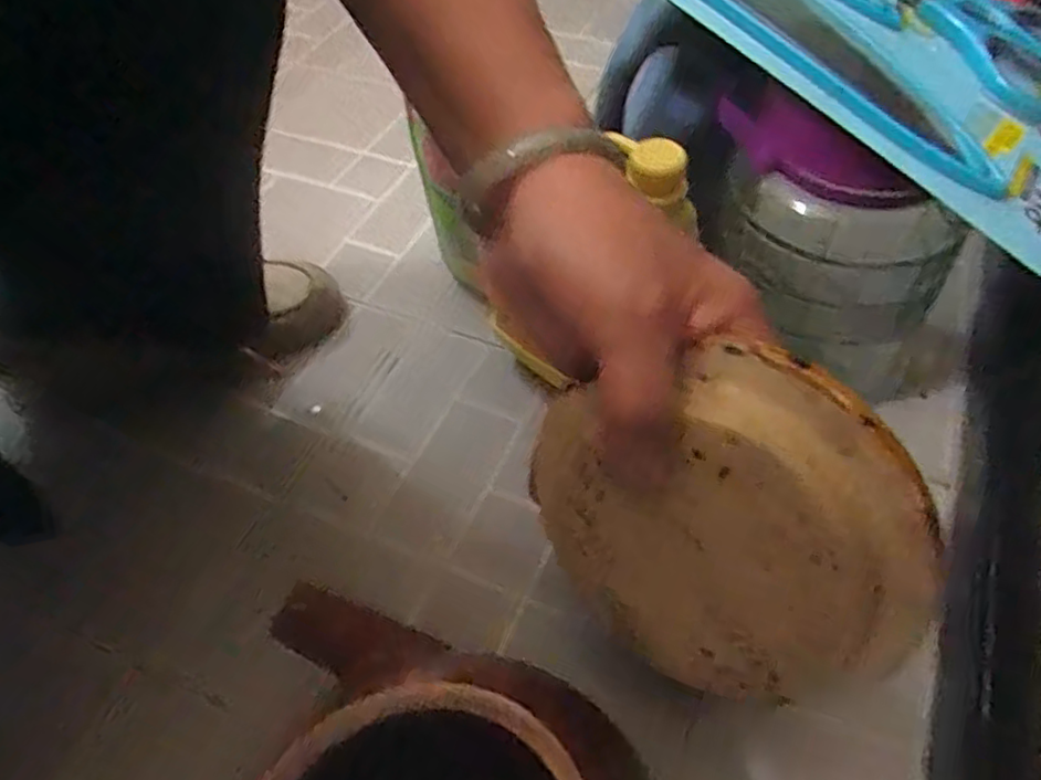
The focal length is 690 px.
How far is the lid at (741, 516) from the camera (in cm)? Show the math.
Opposite edges: (539, 514), (938, 514)
Actual span ≈ 12.9 cm
Span in pixels = 938 − 539 = 399 px
Distance from the camera = focal length × actual span ÷ span in pixels = 690 × 12.9 ÷ 399 = 22.3 cm
